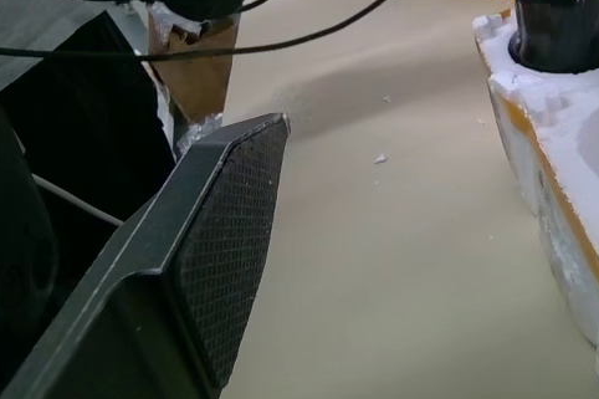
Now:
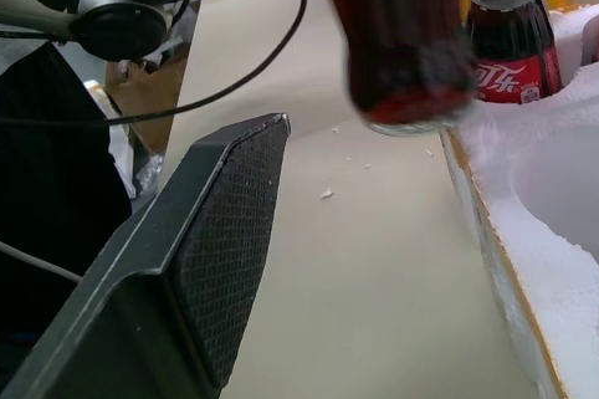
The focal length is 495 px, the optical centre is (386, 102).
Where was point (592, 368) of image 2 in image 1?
out of view
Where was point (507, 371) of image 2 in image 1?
[559, 328]
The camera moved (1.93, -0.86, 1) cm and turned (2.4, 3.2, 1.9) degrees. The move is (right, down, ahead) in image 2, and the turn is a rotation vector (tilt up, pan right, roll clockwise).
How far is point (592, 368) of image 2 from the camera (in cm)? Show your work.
In image 1: out of view, so can't triangulate
Estimated depth ≈ 14.6 cm
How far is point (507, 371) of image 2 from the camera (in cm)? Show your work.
In image 1: (559, 328)
Lens distortion: small
Corrected for the turn = (559, 328) rotated by (-2.4, -3.2, -1.9) degrees = (539, 344)
Disparity in x = 539 − 507 = 32 px
Pixels from centre = 539 − 386 = 153 px
Depth = (focal length × move right − pixels from centre × move ahead) / disparity = (495 × 1.93 − 153 × 1) / 32 = (955.35 − 153) / 32 = 802.35 / 32 = 25.1 cm
